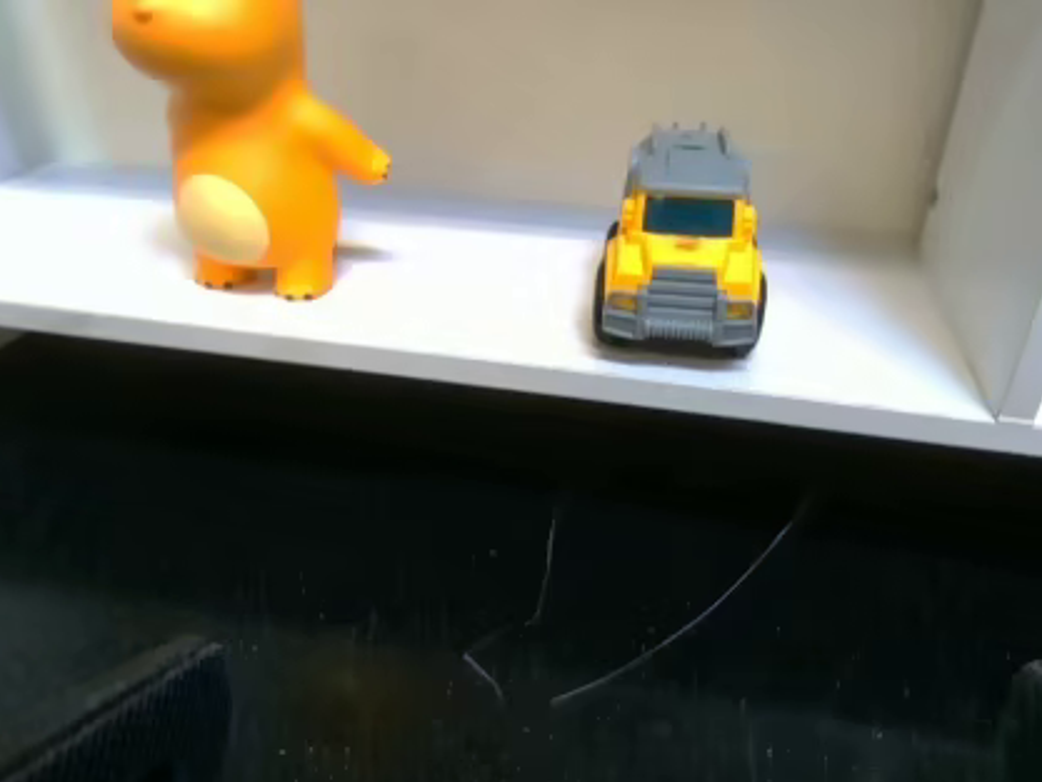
[INFO] the yellow toy truck physical width: 5.3 centimeters
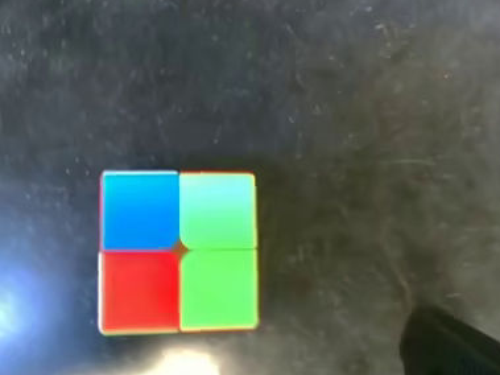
[INFO] the colour cube physical width: 4.8 centimeters
